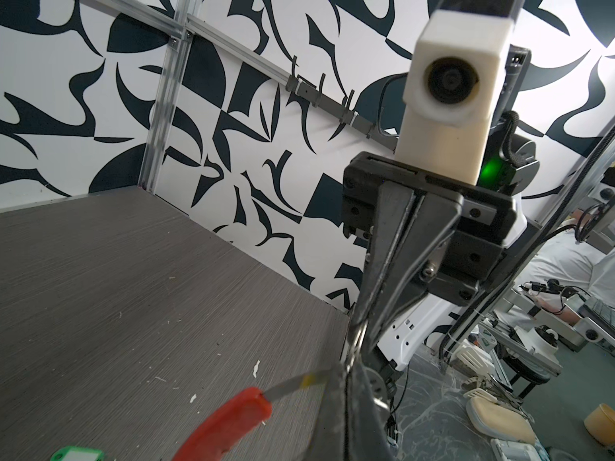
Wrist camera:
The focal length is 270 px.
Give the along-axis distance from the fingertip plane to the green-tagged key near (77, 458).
approx. 10.4 cm
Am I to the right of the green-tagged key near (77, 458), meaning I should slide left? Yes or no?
yes
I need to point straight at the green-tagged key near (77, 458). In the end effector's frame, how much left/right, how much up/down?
30.2 cm to the left, 26.7 cm down
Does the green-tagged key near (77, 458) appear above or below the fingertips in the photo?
below
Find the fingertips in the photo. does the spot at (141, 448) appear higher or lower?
lower
